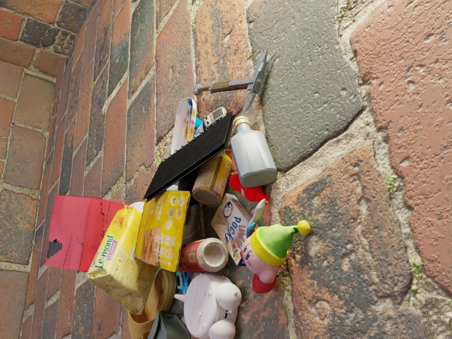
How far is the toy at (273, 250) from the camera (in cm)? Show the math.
Edges: (301, 220), (264, 292)
Real size: about 14.1 cm
Size in the image = sqrt((301 - 264)^2 + (292 - 220)^2) = 81 px
Focal length: about 460 px
Distance from the camera = focal length * real size / size in the image = 460 * 14.1 / 81 = 80.1 cm
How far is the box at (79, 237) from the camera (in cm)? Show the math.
Edges: (91, 197), (77, 270)
Real size: about 21.7 cm
Size in the image = sqrt((91 - 77)^2 + (270 - 197)^2) = 74 px
Distance from the camera = focal length * real size / size in the image = 460 * 21.7 / 74 = 134.9 cm
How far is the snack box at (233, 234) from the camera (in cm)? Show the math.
Edges: (226, 193), (244, 265)
Real size: about 15.0 cm
Size in the image = sqrt((244 - 226)^2 + (265 - 193)^2) = 74 px
Distance from the camera = focal length * real size / size in the image = 460 * 15.0 / 74 = 93.2 cm
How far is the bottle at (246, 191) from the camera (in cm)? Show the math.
Edges: (229, 180), (268, 200)
Real size: about 8.8 cm
Size in the image = sqrt((268 - 229)^2 + (200 - 180)^2) = 44 px
Distance from the camera = focal length * real size / size in the image = 460 * 8.8 / 44 = 92.0 cm
